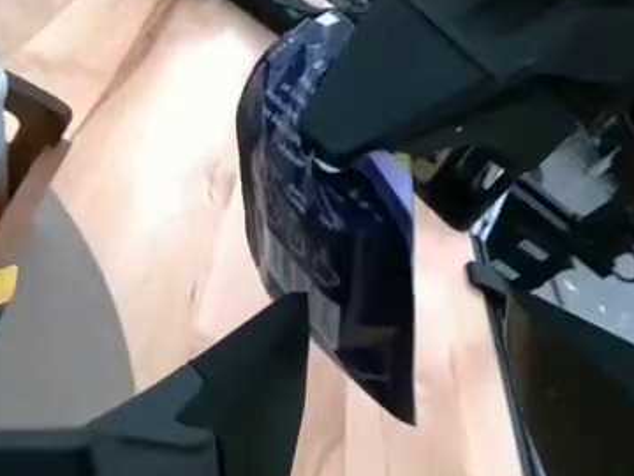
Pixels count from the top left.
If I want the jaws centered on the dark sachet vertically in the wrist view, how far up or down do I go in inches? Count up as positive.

0.8

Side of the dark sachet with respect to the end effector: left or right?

left

